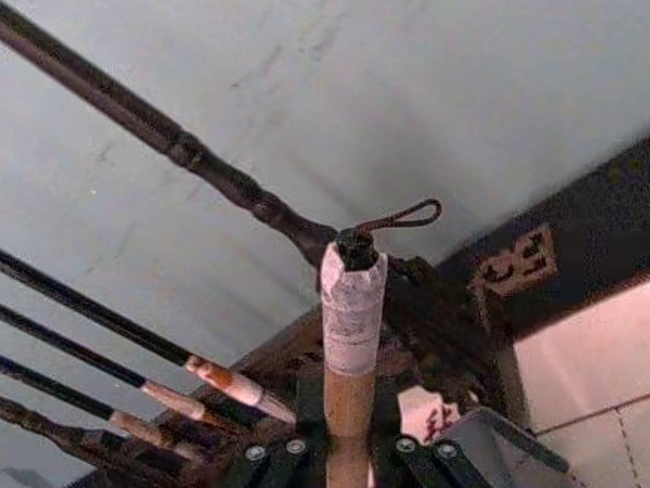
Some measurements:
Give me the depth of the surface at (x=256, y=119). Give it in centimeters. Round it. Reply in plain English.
The surface at (x=256, y=119) appears at a camera distance of 35 centimeters.
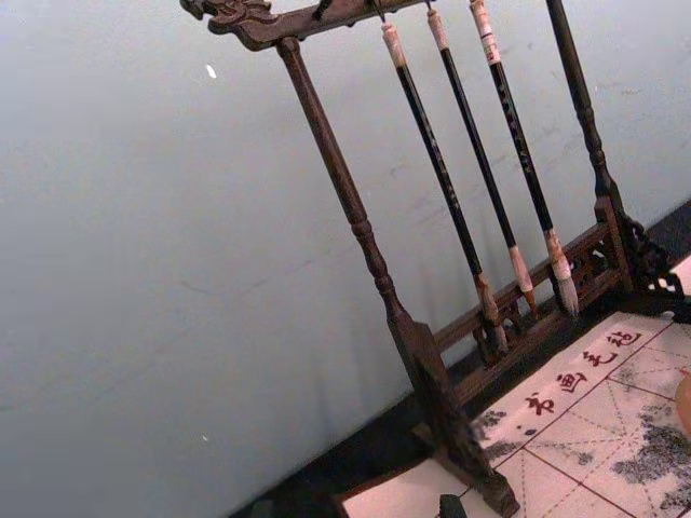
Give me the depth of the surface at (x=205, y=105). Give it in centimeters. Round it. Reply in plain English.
The surface at (x=205, y=105) appears at a camera distance of 34 centimeters.
